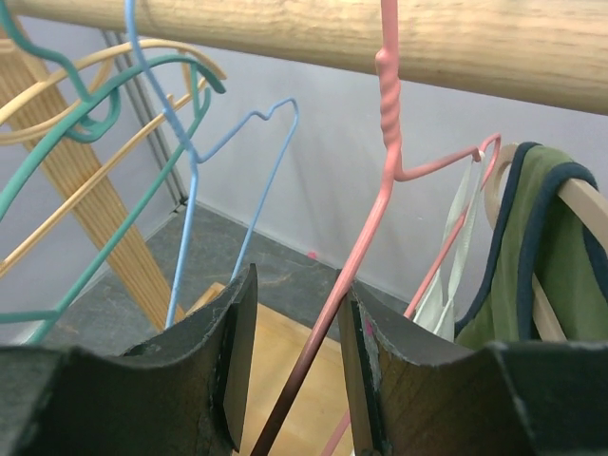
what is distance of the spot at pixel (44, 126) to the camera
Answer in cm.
30.1
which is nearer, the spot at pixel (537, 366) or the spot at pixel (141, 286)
spot at pixel (537, 366)
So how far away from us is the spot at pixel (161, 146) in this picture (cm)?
85.6
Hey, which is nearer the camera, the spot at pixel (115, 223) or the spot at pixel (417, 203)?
spot at pixel (115, 223)
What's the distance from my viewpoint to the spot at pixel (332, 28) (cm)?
12.8
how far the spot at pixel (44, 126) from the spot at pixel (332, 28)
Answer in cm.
28.2
